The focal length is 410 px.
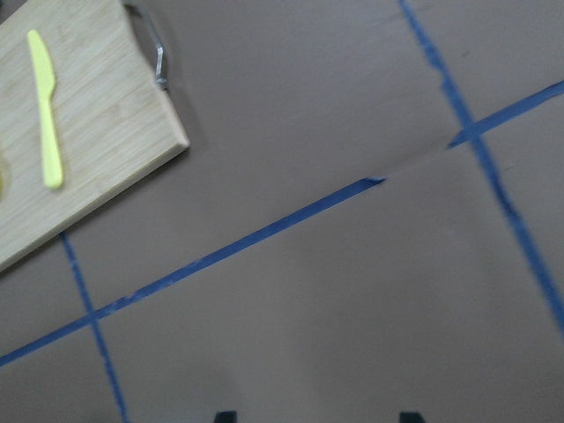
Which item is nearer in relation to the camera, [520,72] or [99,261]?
[520,72]

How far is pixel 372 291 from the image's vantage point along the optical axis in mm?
337

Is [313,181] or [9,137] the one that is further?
[9,137]

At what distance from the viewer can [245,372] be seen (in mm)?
369

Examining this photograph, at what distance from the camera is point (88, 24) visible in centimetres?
41.3

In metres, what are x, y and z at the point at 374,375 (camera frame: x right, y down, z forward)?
(0.076, 0.136, 0.335)

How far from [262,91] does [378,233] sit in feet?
0.540

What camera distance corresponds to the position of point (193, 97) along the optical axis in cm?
39.3

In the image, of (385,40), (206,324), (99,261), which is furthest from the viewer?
(99,261)

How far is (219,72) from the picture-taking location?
385 millimetres

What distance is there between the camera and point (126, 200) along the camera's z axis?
41.3 centimetres

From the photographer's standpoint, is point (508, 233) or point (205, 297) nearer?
point (508, 233)

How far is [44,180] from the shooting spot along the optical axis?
1.362 feet

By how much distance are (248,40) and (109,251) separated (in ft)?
0.821

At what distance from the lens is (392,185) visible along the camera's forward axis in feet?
1.098

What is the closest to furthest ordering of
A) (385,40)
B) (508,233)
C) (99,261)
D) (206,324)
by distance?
(508,233)
(385,40)
(206,324)
(99,261)

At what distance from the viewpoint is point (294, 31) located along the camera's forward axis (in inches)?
14.34

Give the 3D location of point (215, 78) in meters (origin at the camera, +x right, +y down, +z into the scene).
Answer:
(-0.064, -0.125, 0.386)

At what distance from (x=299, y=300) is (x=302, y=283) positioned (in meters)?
0.015

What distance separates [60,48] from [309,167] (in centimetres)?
29.4

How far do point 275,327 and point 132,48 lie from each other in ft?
0.979

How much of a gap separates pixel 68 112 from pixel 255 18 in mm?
213

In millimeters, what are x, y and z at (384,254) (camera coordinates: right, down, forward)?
(84, 36, 335)
